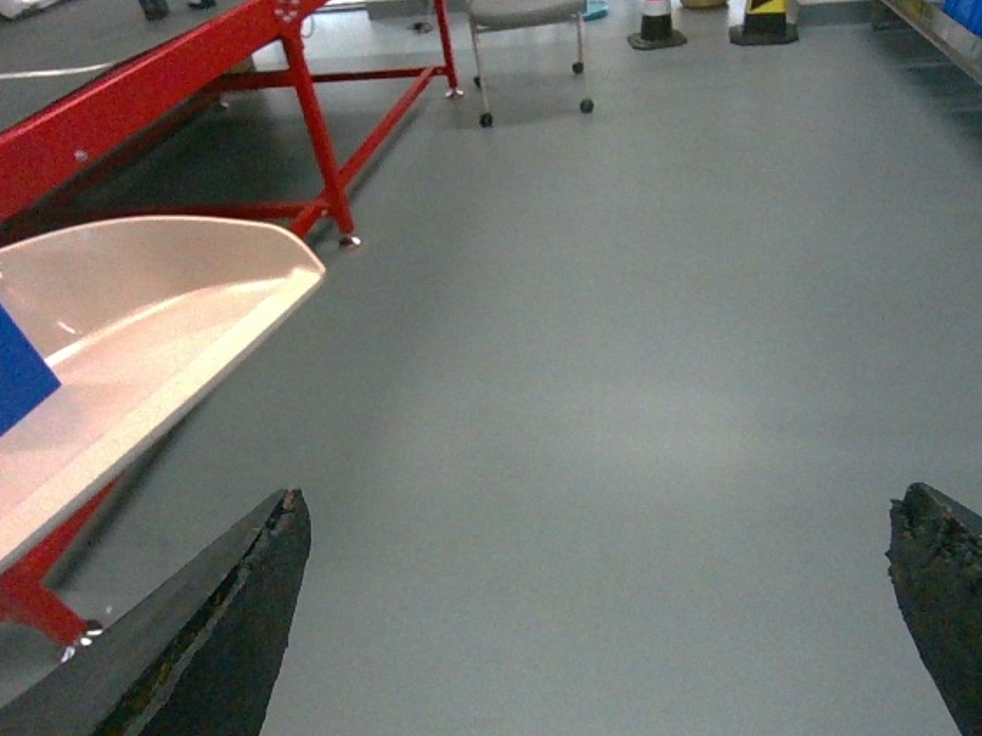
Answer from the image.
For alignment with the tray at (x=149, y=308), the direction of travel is left.
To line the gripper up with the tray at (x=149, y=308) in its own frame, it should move 21.9 cm left and 11.0 cm down.
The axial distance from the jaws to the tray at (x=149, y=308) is 25.7 cm.
